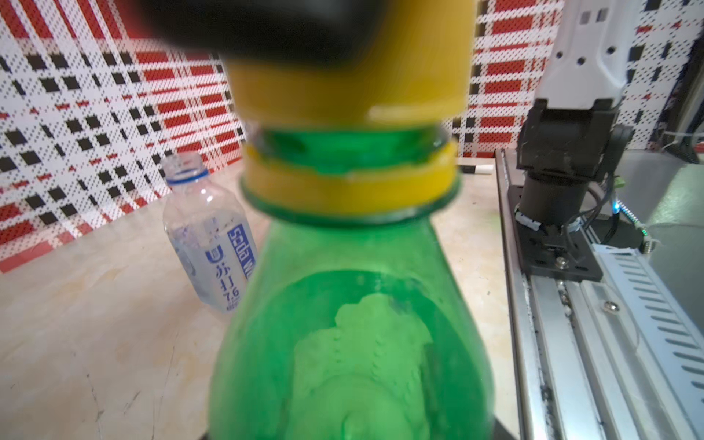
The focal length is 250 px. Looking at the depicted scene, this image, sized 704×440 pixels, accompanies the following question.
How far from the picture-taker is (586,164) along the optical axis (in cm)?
24.7

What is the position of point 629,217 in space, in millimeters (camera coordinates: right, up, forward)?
(355, 0, 321)

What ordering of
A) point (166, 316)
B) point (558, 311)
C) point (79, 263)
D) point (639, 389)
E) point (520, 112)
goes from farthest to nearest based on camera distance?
point (520, 112) > point (79, 263) > point (166, 316) > point (558, 311) > point (639, 389)

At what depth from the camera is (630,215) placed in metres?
0.320

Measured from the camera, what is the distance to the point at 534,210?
0.304 metres

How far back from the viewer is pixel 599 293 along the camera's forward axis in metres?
0.248

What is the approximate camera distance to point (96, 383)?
225 millimetres

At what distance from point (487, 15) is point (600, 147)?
1.332 feet

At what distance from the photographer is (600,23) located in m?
0.202

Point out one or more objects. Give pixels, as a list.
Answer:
- clear bottle (208, 235)

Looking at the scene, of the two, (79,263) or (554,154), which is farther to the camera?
(79,263)

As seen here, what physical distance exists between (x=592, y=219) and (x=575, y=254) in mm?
62

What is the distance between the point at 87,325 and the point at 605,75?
0.574 m

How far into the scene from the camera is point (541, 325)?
0.228 m

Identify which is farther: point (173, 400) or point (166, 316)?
point (166, 316)

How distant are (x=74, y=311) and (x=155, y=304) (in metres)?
0.107

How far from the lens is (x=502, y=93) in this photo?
0.541m

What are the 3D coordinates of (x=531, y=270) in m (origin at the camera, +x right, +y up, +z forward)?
(0.197, -0.055, 0.277)
